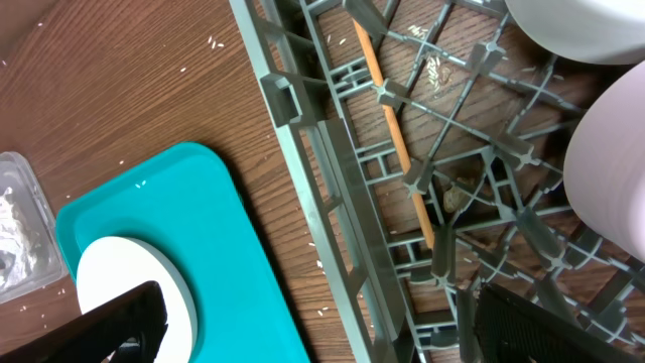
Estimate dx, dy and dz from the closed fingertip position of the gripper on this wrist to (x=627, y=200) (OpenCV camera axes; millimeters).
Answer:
(128, -26, 39)

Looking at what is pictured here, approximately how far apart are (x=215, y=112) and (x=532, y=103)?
265 mm

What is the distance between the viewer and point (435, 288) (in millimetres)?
265

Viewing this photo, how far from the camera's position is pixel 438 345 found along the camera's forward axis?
257 millimetres

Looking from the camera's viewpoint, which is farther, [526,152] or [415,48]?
[415,48]

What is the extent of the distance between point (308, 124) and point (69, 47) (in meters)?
0.363

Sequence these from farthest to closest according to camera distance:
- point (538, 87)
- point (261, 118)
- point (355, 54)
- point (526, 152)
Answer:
point (261, 118) → point (355, 54) → point (538, 87) → point (526, 152)

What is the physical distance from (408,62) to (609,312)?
211mm

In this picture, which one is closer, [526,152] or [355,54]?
[526,152]

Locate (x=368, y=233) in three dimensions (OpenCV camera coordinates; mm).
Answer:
(35, 39, 235)

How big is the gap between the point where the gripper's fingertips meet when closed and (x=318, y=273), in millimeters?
223

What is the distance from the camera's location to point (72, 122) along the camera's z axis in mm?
406

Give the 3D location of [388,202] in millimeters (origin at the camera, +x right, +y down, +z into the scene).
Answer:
(57, 19, 272)

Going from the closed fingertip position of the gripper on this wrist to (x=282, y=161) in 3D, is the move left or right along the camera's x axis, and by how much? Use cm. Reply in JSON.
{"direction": "left", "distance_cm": 3.4}

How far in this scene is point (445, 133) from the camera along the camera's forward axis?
238 mm

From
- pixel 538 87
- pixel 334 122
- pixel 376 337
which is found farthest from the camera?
pixel 334 122

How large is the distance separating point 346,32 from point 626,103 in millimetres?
185

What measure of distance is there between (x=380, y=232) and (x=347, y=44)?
6.00 inches

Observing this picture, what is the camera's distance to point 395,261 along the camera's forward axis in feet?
0.860

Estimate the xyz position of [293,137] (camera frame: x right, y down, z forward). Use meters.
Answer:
(-0.015, -0.024, 0.185)

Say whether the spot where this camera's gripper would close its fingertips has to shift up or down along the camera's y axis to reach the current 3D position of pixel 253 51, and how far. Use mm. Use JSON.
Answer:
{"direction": "up", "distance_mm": 106}

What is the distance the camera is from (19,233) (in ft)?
1.430

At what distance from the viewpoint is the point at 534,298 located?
230 millimetres

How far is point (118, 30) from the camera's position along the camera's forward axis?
352 millimetres

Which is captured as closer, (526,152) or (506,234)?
(526,152)

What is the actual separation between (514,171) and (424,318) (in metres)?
0.136

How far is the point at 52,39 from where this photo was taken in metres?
0.393
